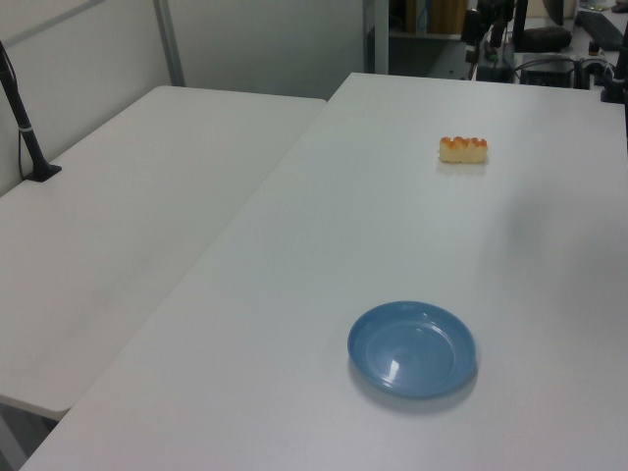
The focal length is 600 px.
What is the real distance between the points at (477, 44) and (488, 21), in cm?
4.4
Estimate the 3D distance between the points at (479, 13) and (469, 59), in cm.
9.3
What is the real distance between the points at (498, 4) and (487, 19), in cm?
4.1
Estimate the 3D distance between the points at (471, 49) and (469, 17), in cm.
6.6
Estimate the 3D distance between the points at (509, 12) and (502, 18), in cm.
3.8
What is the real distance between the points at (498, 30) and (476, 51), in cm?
9.3
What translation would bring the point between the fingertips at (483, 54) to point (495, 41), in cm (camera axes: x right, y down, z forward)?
2.8, -3.0, 1.7
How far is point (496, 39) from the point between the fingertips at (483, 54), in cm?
4.6
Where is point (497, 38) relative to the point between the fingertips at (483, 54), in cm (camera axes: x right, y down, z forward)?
3.2, -3.4, 1.0
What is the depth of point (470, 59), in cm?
112.6
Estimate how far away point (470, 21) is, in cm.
107.1
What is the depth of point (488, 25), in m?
1.091
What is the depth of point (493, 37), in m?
1.182
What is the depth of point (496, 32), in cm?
117.2
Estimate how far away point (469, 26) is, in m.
1.077
